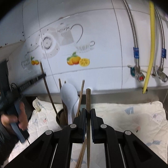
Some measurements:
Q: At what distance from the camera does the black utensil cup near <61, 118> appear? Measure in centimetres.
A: 30.6 cm
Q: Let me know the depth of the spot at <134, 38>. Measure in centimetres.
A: 20.0 cm
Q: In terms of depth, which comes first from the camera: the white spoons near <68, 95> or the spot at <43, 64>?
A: The white spoons near <68, 95>
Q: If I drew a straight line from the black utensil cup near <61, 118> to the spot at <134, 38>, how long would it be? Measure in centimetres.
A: 41.9 cm
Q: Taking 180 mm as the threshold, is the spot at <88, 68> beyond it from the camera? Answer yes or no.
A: Yes
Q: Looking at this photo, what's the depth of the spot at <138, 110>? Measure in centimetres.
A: 30.4 cm
